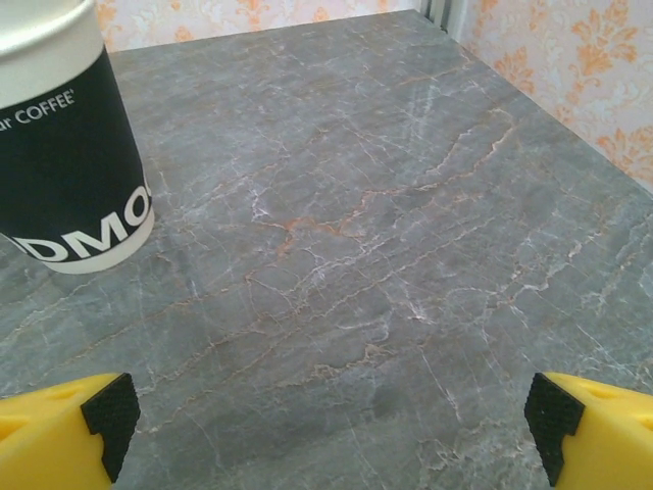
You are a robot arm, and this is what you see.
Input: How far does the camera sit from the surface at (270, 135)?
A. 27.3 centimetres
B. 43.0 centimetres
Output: A
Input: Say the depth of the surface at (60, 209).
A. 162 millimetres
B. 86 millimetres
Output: A
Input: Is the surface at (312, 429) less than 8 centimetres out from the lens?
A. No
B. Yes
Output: A
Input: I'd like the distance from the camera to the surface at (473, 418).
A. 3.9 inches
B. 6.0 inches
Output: B
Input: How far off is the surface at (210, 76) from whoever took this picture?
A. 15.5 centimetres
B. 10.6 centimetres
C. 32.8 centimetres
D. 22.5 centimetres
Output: C
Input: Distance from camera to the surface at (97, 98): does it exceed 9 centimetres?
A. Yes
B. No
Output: A
